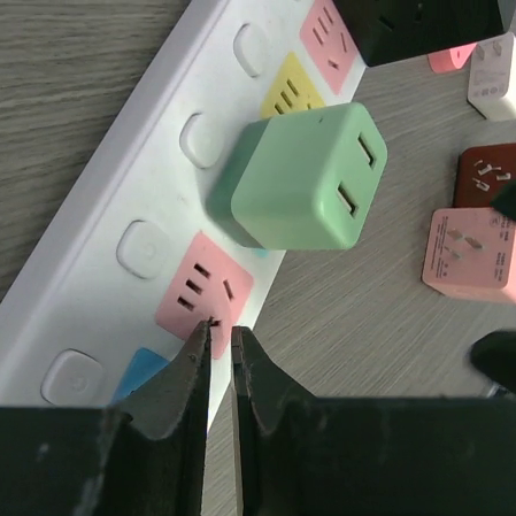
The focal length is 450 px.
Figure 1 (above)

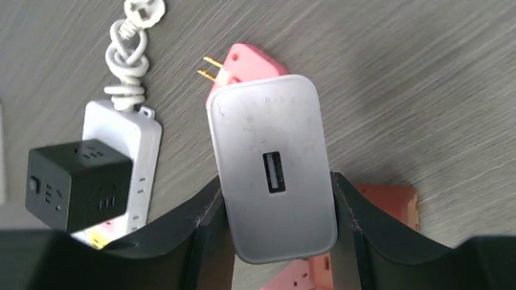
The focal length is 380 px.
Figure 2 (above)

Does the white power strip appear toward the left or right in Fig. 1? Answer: Left
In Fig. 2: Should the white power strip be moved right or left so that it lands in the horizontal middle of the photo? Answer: Right
